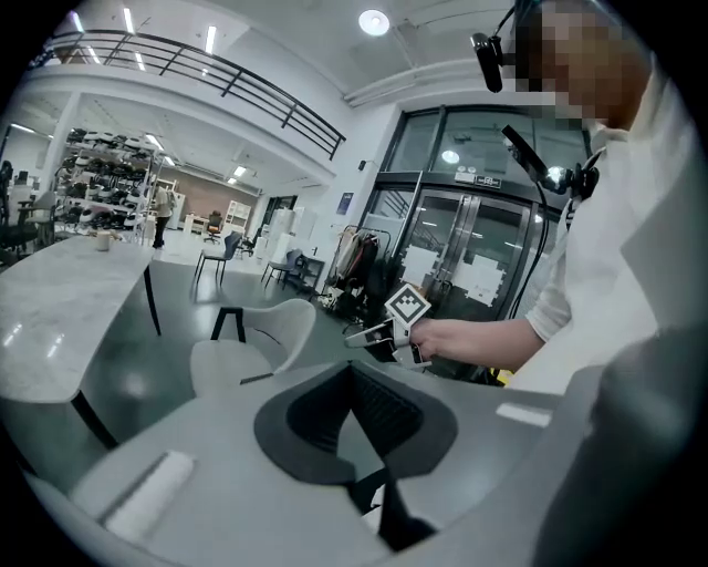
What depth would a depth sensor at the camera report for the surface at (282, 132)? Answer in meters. Roughly 2.48 m from the viewpoint.
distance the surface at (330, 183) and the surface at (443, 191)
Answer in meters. Roughly 2.64 m in a straight line.
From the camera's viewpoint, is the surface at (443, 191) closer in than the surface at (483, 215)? no
